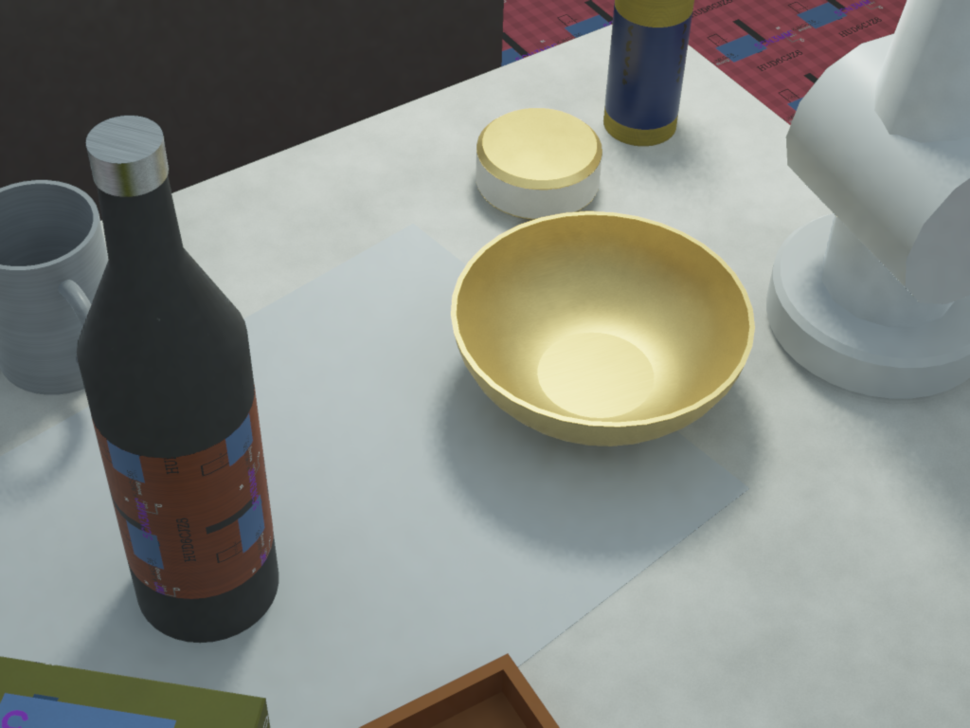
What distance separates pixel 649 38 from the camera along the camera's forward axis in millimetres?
1027

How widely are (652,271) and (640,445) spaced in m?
0.122

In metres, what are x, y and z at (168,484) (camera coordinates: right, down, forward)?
(-0.145, 0.055, 0.708)

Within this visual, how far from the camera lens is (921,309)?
915 mm

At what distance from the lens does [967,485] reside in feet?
2.911

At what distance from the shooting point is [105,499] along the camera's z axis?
867 millimetres

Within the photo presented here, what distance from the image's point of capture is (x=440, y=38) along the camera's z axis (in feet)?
4.580

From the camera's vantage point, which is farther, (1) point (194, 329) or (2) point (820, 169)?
(2) point (820, 169)

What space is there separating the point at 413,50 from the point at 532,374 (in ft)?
1.788

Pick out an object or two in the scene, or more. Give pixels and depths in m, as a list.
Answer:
- bottle [173, 406]: 0.671 m
- can [538, 163]: 1.023 m

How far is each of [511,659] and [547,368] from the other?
0.724 ft

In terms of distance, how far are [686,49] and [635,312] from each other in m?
0.206

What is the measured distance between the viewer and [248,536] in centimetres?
76.2

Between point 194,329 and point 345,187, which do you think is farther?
point 345,187

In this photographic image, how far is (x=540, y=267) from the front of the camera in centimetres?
96.2

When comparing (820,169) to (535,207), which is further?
(535,207)

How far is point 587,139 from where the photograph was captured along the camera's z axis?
1041 mm

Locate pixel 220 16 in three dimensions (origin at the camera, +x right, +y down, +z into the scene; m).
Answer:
(-0.213, -0.279, 1.241)
